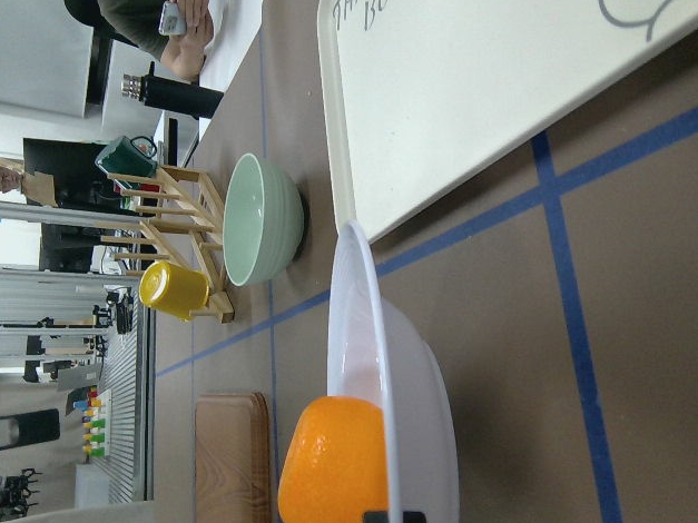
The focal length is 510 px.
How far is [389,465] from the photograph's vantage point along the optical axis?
149 mm

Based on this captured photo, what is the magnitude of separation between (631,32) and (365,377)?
218 mm

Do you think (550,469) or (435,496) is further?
(550,469)

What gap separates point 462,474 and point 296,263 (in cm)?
29.6

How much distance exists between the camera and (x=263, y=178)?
0.480m

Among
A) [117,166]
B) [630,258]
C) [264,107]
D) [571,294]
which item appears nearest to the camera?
[630,258]

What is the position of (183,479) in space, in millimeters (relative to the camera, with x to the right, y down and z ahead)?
(-298, 391, 923)

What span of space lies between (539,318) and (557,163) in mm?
79

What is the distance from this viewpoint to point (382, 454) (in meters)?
0.206

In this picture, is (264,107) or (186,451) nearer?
(264,107)

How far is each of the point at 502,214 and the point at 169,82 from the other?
110.0cm

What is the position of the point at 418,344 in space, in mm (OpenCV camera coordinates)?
(28, 33, 207)

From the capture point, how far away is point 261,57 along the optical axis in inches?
26.70

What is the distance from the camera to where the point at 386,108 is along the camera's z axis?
15.64 inches

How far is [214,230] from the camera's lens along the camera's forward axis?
2.330ft

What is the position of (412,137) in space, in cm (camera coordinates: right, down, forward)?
(4.5, -8.8, 36.5)

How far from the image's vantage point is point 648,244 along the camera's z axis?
0.215 metres

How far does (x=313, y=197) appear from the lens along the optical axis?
1.680 ft

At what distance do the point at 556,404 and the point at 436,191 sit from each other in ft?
0.462

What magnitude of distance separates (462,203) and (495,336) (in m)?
0.085

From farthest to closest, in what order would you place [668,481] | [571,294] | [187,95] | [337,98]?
[187,95] > [337,98] > [571,294] > [668,481]

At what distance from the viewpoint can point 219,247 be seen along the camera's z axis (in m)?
0.676

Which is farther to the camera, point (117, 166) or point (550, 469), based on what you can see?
point (117, 166)
